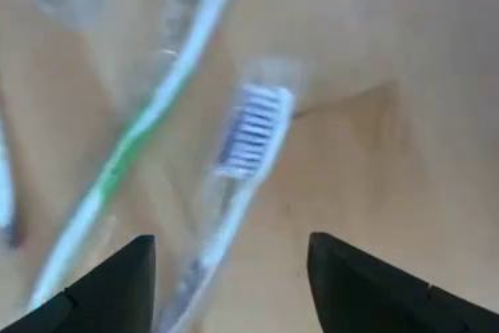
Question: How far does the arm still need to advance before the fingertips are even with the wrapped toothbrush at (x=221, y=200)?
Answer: 1.7 in

